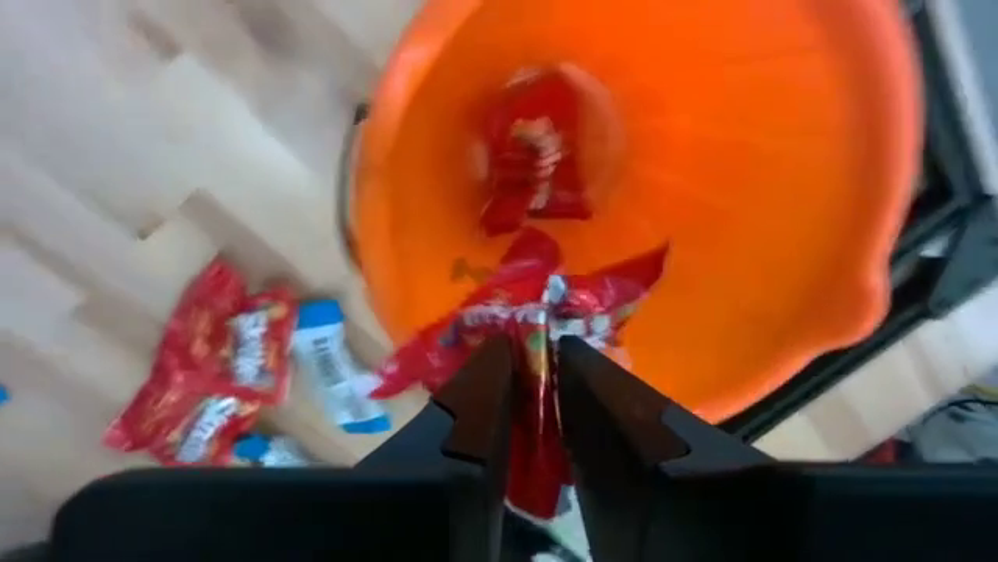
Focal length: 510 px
[request] What's the straight-line gap from fingertip to the red packet at column 534, row 372?
[reply] 0.5 inches
